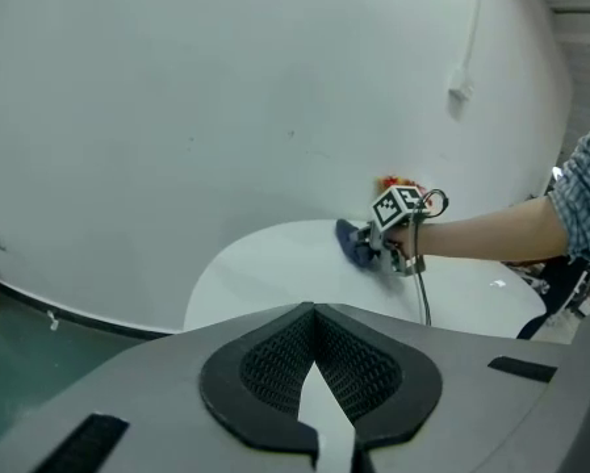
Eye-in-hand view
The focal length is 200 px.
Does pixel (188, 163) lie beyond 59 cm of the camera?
nope
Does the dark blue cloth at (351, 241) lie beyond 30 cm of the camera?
yep
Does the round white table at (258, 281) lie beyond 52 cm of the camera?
nope
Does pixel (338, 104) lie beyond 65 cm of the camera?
nope
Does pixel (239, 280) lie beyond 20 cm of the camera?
yep
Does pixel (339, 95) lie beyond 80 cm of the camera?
nope
